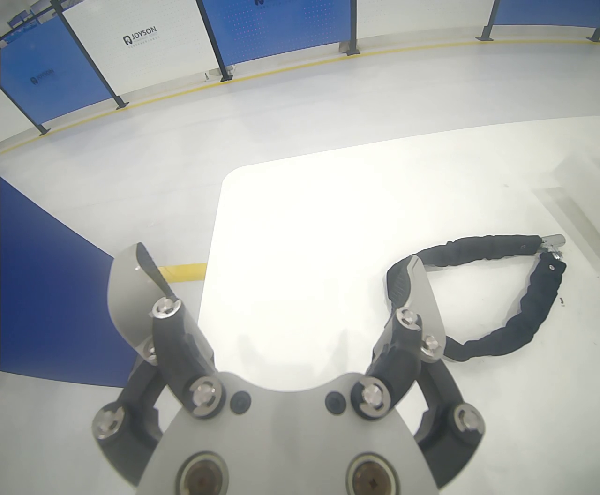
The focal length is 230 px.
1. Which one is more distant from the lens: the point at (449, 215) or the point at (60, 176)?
the point at (60, 176)
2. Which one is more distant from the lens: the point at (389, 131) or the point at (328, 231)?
the point at (389, 131)
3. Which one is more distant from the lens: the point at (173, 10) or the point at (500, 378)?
the point at (173, 10)
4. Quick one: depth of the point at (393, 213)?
approximately 37.2 cm
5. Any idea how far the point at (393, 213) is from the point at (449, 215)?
approximately 8.6 cm
